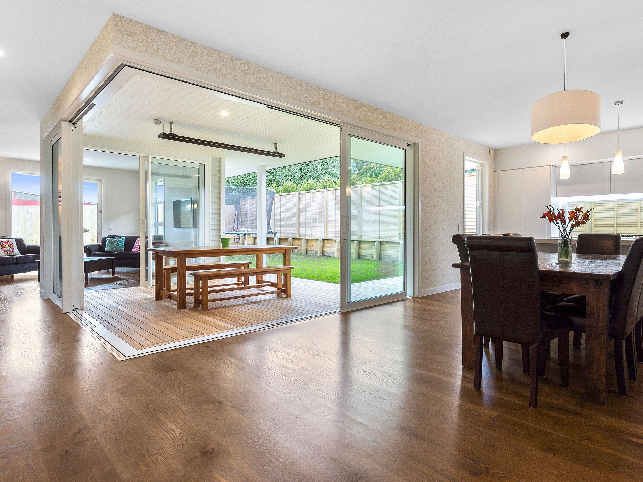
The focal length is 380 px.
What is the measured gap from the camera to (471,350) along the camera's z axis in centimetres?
260

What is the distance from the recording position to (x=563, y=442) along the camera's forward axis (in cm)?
164

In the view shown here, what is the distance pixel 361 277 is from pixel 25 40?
12.8 feet

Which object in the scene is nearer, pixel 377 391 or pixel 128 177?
pixel 377 391

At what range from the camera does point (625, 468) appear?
1.44 meters

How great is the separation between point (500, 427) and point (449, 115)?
429 centimetres

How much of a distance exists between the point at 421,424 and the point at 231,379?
124 centimetres

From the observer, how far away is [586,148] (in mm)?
5885

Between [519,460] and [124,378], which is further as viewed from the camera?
[124,378]

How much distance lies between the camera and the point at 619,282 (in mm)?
2140

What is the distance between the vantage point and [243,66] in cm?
348

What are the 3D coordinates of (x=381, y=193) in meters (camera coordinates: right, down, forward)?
(0.78, -0.62, 4.87)

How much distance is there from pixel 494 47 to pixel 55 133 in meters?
4.98

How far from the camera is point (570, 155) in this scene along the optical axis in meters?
6.04

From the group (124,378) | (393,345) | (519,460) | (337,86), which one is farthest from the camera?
(337,86)

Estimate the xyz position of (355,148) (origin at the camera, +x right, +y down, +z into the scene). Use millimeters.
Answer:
(423, -1119, 4536)

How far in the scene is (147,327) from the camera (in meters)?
3.80

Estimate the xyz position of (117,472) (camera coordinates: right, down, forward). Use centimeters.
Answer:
(-80, 91, 152)

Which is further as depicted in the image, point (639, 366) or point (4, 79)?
point (4, 79)

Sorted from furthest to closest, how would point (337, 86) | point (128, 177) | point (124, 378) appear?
point (128, 177) → point (337, 86) → point (124, 378)

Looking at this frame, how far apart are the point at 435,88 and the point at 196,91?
260cm

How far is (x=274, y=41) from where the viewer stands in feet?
10.4

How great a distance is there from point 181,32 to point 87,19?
0.65 metres
